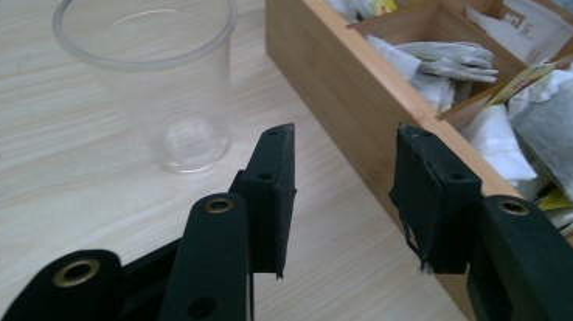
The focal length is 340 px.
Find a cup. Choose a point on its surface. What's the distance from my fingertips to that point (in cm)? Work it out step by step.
Where the fingertips would meet: at (347, 159), depth ≈ 11.4 cm
Cup: at (145, 22), depth ≈ 17.3 cm
Forward = object depth - fingertip depth = 17.3 - 11.4 = 5.9 cm
Right of the fingertips ≈ -9.9 cm
Down from the fingertips ≈ -6.6 cm
Straight-line distance = √(forward² + right² + down²) = √(5.9² + (-9.9)² + (-6.6)²) = 13.3 cm
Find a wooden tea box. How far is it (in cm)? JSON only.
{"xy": [361, 98], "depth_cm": 17.9}
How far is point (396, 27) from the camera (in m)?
0.201
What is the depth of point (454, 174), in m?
0.077
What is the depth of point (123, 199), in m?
0.189
